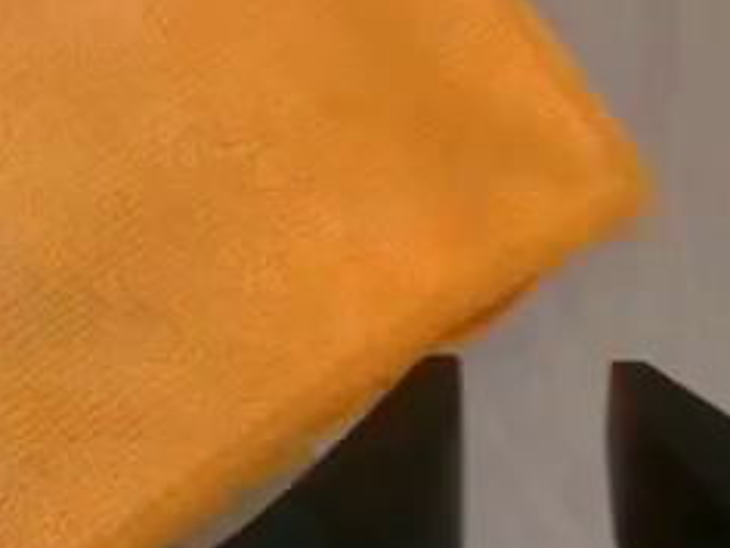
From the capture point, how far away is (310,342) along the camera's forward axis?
0.175 metres

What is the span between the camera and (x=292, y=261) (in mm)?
173

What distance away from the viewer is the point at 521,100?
175 millimetres

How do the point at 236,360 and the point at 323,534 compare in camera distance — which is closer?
the point at 323,534

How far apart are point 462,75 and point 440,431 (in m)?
0.094

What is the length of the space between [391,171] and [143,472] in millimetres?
66

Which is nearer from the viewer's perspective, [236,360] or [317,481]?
[317,481]

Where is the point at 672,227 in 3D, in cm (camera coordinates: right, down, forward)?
(5.8, -0.9, 18.6)

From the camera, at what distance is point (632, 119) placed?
18.2cm

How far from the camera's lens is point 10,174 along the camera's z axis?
0.166m

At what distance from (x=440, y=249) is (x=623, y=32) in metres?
0.053

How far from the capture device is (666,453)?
0.083m

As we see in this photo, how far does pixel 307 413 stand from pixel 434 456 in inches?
3.55

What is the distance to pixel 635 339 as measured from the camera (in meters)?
0.186

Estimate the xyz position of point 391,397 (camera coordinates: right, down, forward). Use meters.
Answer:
(0.003, 0.012, 0.102)

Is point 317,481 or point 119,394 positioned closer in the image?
point 317,481

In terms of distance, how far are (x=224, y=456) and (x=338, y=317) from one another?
31mm

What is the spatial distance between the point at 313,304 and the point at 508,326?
36 mm

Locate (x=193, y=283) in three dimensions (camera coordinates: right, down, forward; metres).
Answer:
(-0.029, 0.002, 0.171)

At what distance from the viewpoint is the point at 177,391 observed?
0.567 feet

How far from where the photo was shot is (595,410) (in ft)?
0.611
